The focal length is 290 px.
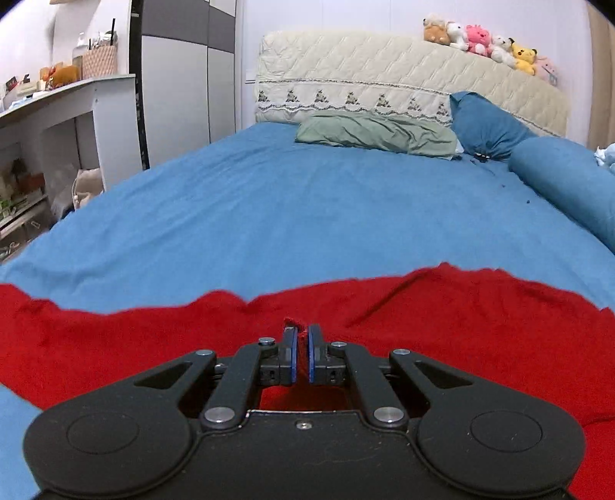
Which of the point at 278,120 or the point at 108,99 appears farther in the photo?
the point at 278,120

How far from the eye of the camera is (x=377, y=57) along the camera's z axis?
3.550 feet

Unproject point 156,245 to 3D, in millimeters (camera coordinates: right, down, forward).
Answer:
(-198, -30, 343)

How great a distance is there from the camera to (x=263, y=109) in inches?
52.01

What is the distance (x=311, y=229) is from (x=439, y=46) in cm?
137.9

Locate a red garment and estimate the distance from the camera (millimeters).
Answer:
[423, 327], 231 millimeters

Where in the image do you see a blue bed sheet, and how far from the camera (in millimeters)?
(288, 200), 478 millimeters

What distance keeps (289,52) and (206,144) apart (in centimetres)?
64.4

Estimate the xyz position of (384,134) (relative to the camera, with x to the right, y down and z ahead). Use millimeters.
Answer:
(289, -488, 936)

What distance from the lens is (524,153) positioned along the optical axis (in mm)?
734

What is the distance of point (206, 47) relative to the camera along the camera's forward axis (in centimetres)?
97.1

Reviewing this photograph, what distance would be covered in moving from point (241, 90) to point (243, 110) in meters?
0.12

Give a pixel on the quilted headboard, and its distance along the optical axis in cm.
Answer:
(384,77), 112.1 cm

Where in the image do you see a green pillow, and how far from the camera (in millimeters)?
(376, 133), 940 millimeters

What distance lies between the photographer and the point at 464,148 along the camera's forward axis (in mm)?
1048

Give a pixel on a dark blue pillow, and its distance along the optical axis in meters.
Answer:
[488,127], 0.970 meters

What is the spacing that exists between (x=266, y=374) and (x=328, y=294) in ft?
0.56

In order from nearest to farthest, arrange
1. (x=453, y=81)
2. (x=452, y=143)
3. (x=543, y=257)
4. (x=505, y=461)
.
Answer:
(x=505, y=461), (x=543, y=257), (x=452, y=143), (x=453, y=81)

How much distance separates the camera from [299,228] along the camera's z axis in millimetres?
392

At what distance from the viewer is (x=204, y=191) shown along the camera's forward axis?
0.51 m

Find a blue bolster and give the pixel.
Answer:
(565, 185)

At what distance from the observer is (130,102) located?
0.66m

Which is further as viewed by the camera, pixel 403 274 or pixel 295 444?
pixel 403 274
